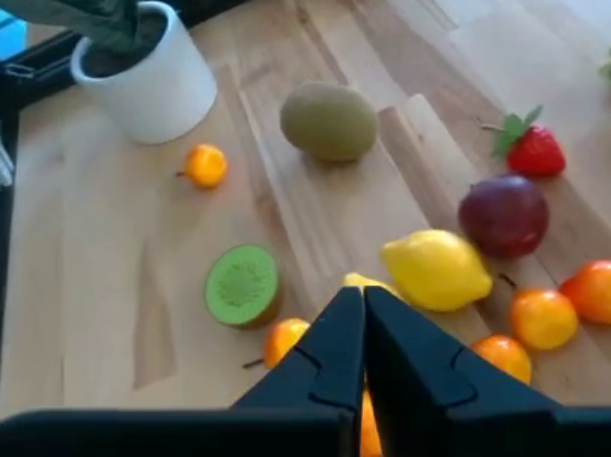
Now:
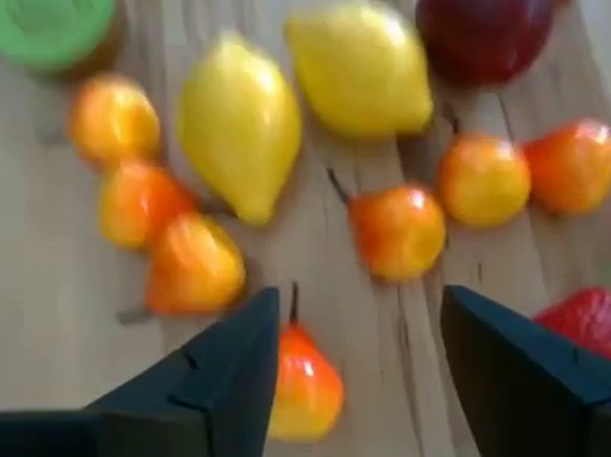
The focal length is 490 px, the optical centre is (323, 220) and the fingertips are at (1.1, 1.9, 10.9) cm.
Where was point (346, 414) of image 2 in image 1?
out of view
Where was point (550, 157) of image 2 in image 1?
[581, 290]
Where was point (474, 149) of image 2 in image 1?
[528, 299]
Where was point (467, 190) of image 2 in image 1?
[533, 328]
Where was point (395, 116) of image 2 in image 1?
[468, 291]
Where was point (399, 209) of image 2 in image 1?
[492, 351]
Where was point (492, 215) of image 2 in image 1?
[558, 341]
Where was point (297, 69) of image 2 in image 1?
[395, 279]
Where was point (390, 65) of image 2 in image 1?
[454, 262]
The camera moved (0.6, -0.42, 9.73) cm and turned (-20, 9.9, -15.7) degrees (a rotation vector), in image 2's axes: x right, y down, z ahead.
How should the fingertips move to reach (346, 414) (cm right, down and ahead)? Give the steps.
Match in image 1: out of view, so can't triangulate
Estimated depth ≈ 16.8 cm
Right of the camera = (x − centre x) × depth / focal length = (346 − 323) × 16.8 / 490 = 0.8 cm
Down from the camera = (y − centre y) × depth / focal length = (414 − 220) × 16.8 / 490 = 6.7 cm
Offset = (right, down, depth) − fingertips = (0.8, 6.7, 16.8) − (1.1, 1.9, 10.9) = (-0.3, 4.8, 5.9) cm
Between the fingers? no
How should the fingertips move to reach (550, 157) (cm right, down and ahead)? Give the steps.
Match in image 1: (581, 290)
Lens distortion: small
Corrected for the turn = (581, 290) rotated by (20, -9.9, 15.7) degrees = (476, 172)
Shift in x = 476 − 550 = -74 px
Pixels from centre = 476 − 323 = 153 px
Depth = (focal length × move right − pixels from centre × move ahead) / shift = (490 × 0.6 − 153 × 9.73) / (-74) = (294 − 1488.69) / (-74) = -1194.69 / (-74) = 16.1 cm
Right of the camera = (x − centre x) × depth / focal length = (550 − 323) × 16.1 / 490 = 7.5 cm
Down from the camera = (y − centre y) × depth / focal length = (157 − 220) × 16.1 / 490 = -2.1 cm
Offset = (right, down, depth) − fingertips = (7.5, -2.1, 16.1) − (1.1, 1.9, 10.9) = (6.4, -4.0, 5.2) cm
Between the fingers? no
